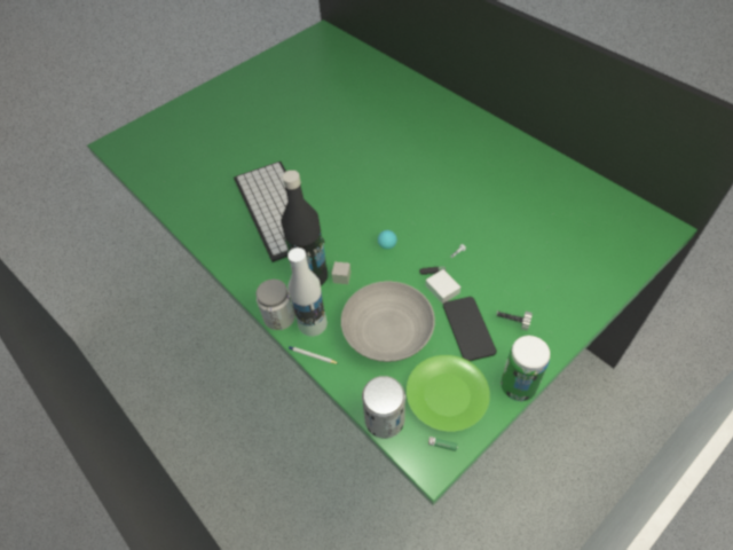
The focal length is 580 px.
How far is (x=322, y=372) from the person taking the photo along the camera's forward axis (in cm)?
113.4

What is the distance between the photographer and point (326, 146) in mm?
1534

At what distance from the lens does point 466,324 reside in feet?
3.857

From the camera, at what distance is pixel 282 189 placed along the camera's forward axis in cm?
142.0

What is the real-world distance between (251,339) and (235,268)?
0.702 meters

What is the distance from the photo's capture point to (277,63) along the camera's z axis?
69.77 inches

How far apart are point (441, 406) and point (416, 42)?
106.2 centimetres

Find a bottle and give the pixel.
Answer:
(302, 227)

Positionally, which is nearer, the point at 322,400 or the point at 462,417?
the point at 462,417

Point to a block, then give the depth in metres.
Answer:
(442, 287), 1.214 metres

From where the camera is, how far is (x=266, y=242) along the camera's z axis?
132.4 cm

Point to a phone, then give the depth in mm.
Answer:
[469,329], 1169 mm

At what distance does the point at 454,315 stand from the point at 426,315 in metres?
0.062

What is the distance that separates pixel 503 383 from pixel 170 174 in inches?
38.96

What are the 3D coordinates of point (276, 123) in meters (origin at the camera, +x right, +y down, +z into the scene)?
(-0.250, -0.422, 1.601)

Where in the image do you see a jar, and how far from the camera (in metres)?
(275, 304), 1.121 metres

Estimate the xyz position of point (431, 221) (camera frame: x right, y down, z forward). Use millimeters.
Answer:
(152, -125, 1357)

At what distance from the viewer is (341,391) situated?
43.67 inches

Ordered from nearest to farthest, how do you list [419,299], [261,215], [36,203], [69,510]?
[419,299], [261,215], [69,510], [36,203]

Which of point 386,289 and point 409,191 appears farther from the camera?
point 409,191

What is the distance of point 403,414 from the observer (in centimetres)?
101.3
